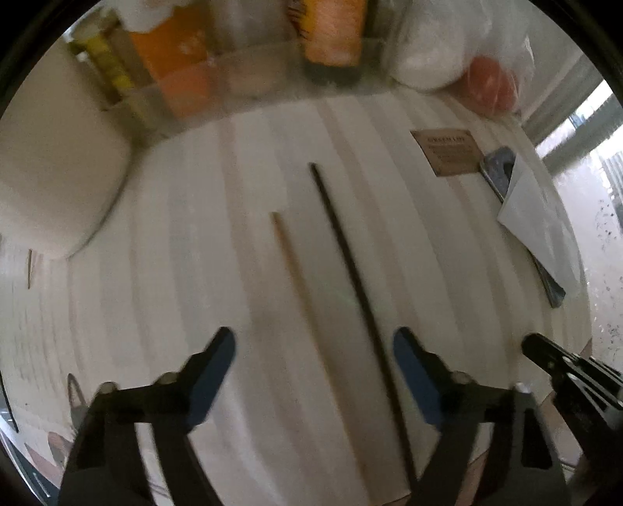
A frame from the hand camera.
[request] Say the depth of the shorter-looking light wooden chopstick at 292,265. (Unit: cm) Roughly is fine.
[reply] 14
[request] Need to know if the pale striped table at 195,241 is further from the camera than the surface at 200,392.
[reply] Yes
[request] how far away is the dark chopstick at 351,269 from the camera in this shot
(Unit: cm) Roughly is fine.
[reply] 14
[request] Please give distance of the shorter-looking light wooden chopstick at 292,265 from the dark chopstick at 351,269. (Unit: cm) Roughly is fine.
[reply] 3
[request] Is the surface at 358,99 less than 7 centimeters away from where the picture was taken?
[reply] No
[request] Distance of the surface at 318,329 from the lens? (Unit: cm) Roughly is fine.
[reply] 13
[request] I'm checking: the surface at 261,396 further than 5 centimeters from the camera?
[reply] Yes
